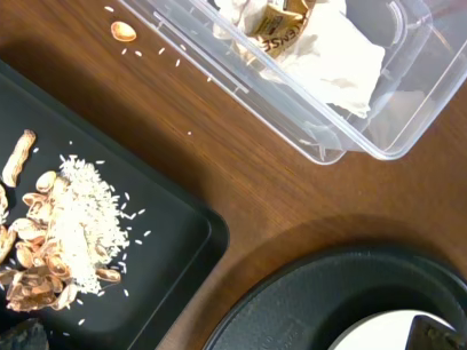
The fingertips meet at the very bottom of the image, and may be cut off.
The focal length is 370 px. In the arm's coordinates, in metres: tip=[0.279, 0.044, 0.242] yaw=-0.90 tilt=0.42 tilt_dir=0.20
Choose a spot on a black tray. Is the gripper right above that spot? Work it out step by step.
Black tray: at (348, 284)
Going straight down, the gripper lands at: (174, 220)
Offset right in the image ≈ 0.177 m
Offset up in the image ≈ -0.069 m
Image right, in the arm's axes = (cos(yaw), sin(yaw)) = (cos(-0.90), sin(-0.90)) = (0.622, -0.783)
Image up, in the arm's axes = (-sin(yaw), cos(yaw)) = (0.783, 0.622)
Move = offset right × image right + offset up × image up = 0.177 × (0.622, -0.783) + (-0.069) × (0.783, 0.622) = (0.056, -0.182) m
Goal = tip + move = (0.279, 0.044) + (0.056, -0.182) = (0.335, -0.138) m
Length of the move = √(0.056² + (-0.182)²) = 0.190 m
Lined up (within 0.02 m)? 0.190 ≥ 0.02, so no
